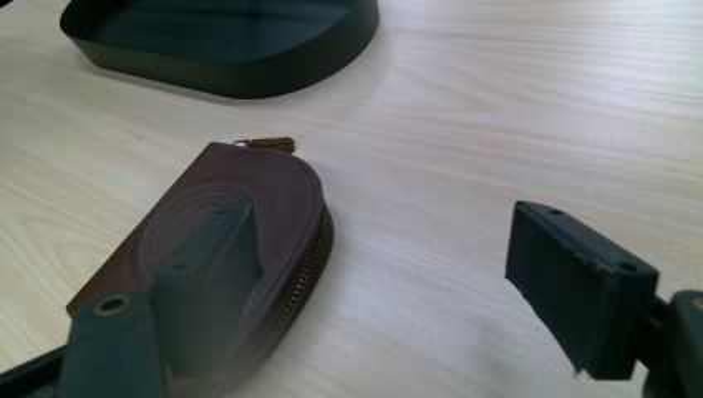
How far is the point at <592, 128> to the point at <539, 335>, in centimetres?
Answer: 10.7 centimetres
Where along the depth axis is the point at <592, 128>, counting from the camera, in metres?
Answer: 0.174 metres
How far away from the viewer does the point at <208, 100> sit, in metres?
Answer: 0.250 metres
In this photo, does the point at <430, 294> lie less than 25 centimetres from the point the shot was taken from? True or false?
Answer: true
